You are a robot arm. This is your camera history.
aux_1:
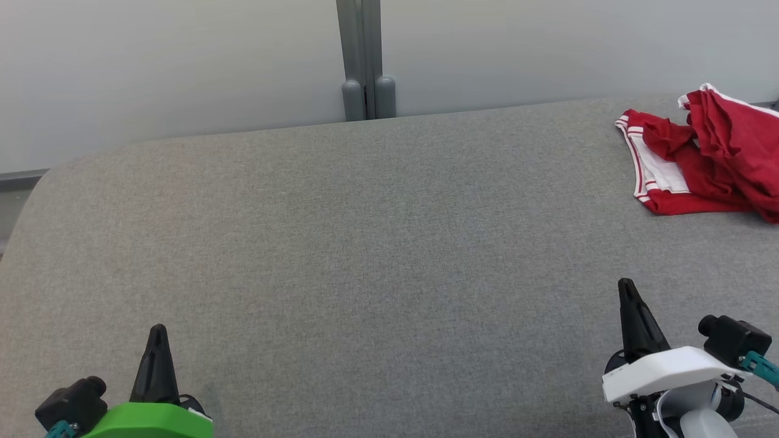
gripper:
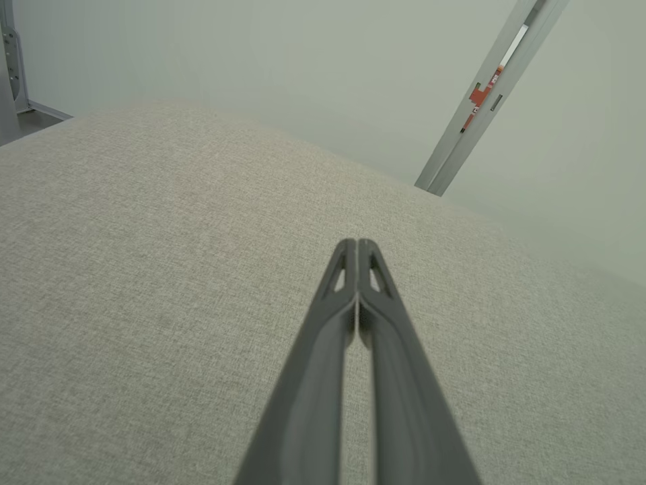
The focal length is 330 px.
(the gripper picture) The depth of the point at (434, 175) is 760 millimeters.
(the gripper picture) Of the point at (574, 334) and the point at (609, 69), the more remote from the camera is the point at (609, 69).
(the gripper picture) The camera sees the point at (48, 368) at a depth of 167 millimeters.
